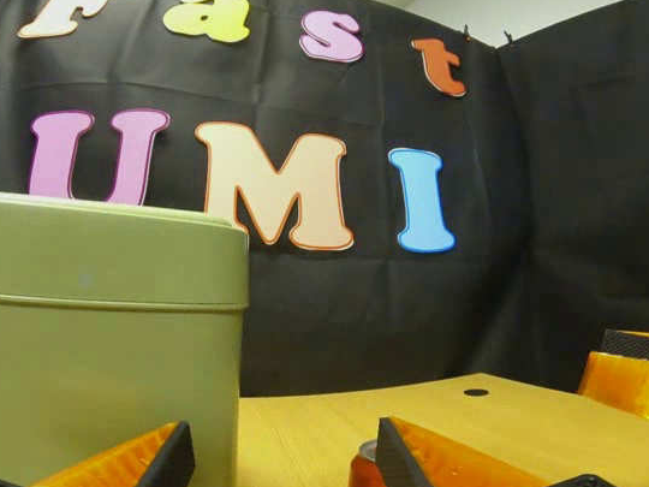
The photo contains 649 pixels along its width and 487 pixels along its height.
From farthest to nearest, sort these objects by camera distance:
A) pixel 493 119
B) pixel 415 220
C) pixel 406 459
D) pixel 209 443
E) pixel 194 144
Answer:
pixel 493 119 > pixel 415 220 > pixel 194 144 > pixel 209 443 > pixel 406 459

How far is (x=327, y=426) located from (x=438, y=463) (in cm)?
52.2

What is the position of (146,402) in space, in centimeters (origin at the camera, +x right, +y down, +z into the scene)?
(-7.6, 7.9, 14.1)

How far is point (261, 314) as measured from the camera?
728 mm

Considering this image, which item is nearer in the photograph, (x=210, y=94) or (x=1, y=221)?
(x=1, y=221)

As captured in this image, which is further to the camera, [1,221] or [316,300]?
[316,300]

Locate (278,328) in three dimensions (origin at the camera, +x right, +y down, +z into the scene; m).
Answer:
(-0.090, 0.192, 0.738)

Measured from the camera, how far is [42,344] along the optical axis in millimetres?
118

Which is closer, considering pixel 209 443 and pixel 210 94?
pixel 209 443

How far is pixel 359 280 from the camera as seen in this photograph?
0.817m

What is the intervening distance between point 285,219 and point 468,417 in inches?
21.72

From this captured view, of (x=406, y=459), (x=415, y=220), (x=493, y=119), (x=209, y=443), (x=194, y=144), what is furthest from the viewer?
(x=493, y=119)

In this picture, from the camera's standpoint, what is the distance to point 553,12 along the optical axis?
1072 millimetres

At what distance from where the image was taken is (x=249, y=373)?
706mm

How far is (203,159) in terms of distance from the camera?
0.719 metres

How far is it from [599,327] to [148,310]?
3.260 ft

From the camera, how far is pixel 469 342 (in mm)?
909

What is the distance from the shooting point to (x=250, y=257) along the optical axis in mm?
735

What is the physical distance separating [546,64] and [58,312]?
145.2 centimetres

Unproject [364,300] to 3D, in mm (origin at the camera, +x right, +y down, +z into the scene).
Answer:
(88, 137, 815)

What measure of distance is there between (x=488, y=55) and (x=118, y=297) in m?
1.462

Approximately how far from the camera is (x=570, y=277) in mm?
855
